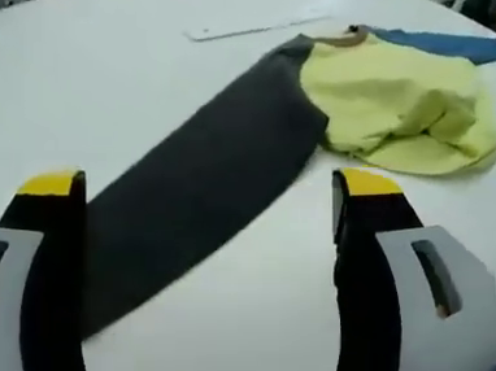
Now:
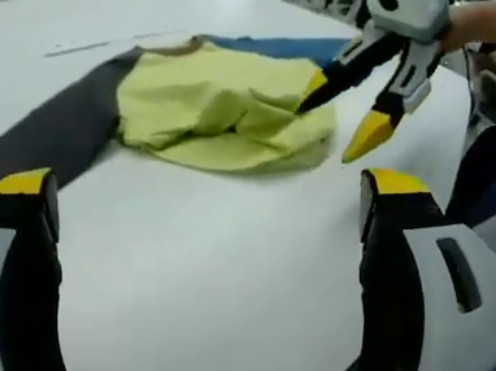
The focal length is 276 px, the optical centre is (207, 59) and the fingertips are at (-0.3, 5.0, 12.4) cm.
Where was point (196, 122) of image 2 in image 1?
[399, 123]
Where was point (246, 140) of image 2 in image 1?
[438, 143]
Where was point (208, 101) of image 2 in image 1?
[415, 100]
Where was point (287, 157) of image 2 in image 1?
[477, 161]
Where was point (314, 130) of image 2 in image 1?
[493, 133]
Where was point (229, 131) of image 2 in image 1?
[423, 133]
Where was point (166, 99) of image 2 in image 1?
[358, 95]
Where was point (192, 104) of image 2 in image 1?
[391, 102]
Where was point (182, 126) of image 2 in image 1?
[387, 127]
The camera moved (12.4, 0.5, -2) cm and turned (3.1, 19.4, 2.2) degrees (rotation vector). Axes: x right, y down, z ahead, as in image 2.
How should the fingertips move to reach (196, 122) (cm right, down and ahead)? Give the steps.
In image 1: (399, 123)
Lens distortion: too large to triangulate
Depth: about 28.6 cm
Right of the camera: about -1.2 cm
Down from the camera: about 6.7 cm
From the fingertips = (right, down, depth) - fingertips = (-1.2, 6.7, 28.6) - (-0.3, 5.0, 12.4) = (-0.9, 1.7, 16.2) cm
Would closing now pinch that exact spot? no
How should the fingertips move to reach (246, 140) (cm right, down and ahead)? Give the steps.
In image 1: (438, 143)
Lens distortion: too large to triangulate
Depth: about 28.1 cm
Right of the camera: about 4.0 cm
Down from the camera: about 8.6 cm
From the fingertips = (right, down, depth) - fingertips = (4.0, 8.6, 28.1) - (-0.3, 5.0, 12.4) = (4.3, 3.6, 15.7) cm
Would closing now pinch that exact spot? no
